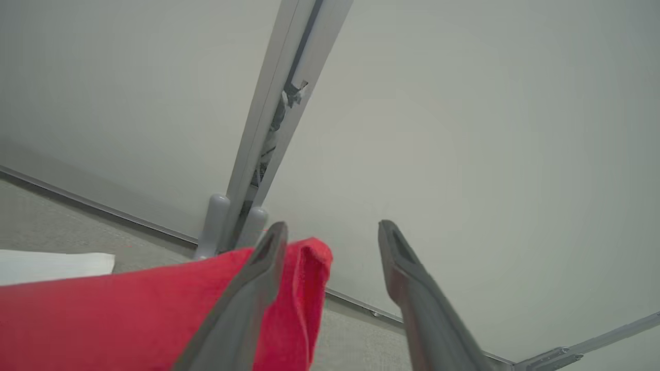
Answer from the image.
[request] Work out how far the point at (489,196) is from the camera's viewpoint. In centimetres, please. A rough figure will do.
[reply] Approximately 41 cm
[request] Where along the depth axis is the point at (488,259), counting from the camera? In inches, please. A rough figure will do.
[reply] Approximately 19 in
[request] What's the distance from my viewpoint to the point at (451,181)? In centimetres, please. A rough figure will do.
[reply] Approximately 41 cm
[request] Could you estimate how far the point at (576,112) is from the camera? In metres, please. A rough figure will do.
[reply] Approximately 0.32 m
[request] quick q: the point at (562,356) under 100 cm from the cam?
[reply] Yep
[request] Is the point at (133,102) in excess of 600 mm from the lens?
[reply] Nope
